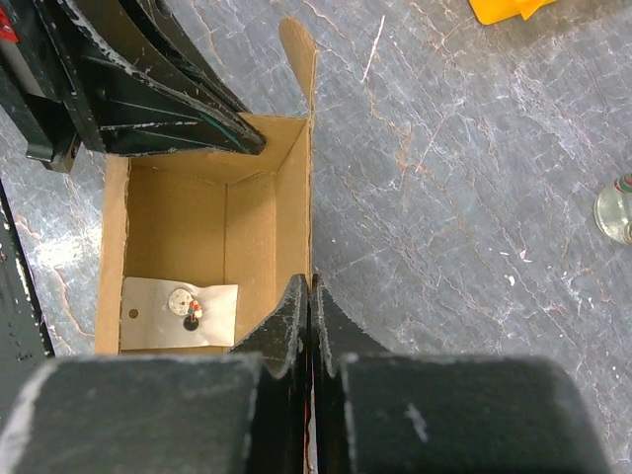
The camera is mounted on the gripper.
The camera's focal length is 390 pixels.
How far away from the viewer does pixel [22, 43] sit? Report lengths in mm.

About 121 millimeters.

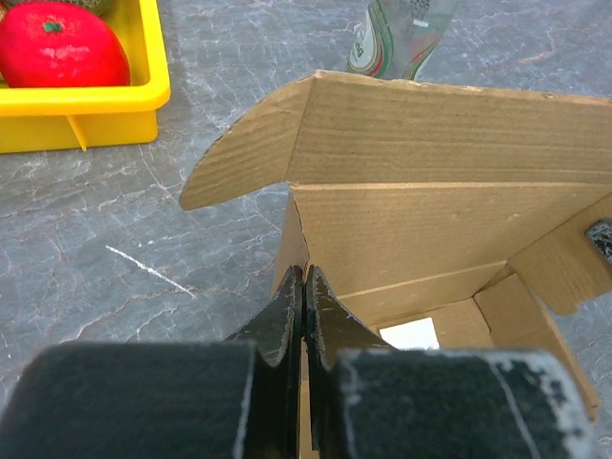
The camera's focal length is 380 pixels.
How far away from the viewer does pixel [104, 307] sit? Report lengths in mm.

About 232 millimeters.

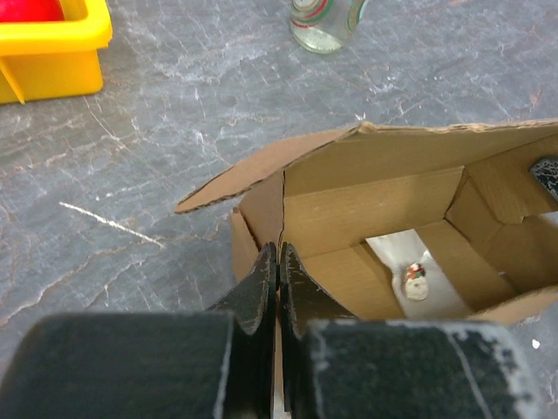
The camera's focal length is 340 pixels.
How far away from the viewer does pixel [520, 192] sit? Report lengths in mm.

About 213 millimeters.

